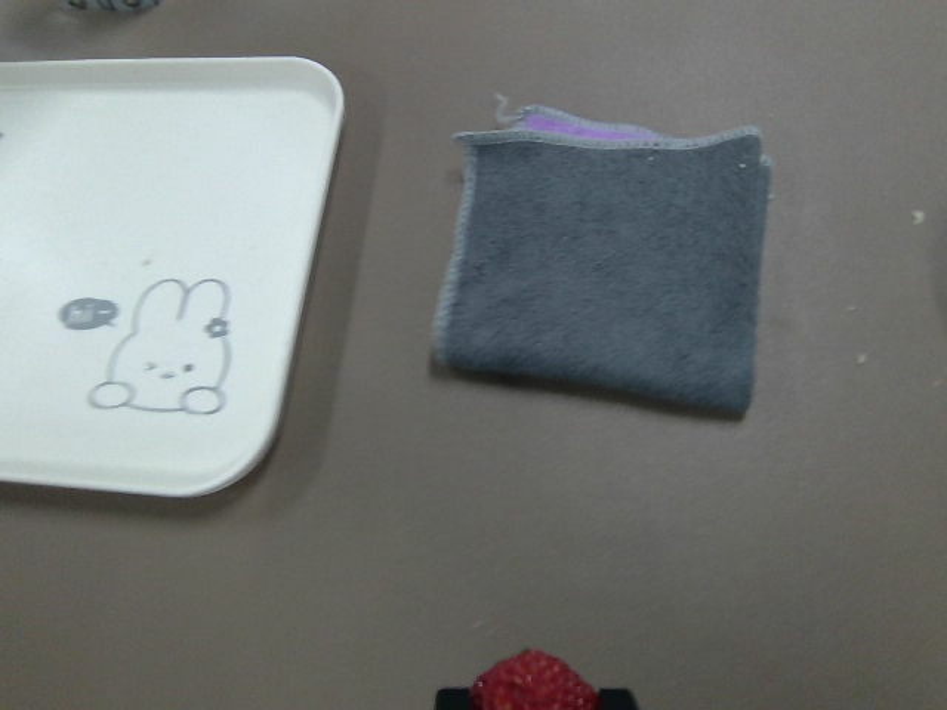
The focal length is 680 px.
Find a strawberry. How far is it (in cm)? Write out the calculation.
Pixel: (527, 681)
Endpoints: (477, 679), (582, 679)
Apparent size = 582 − 477 = 105 px
True size ≈ 2.2 cm
Distance = focal length × true size / apparent size = 680 × 2.2 / 105 = 14.2 cm
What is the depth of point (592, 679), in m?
0.23
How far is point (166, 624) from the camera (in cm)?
24.6
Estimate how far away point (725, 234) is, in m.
0.28
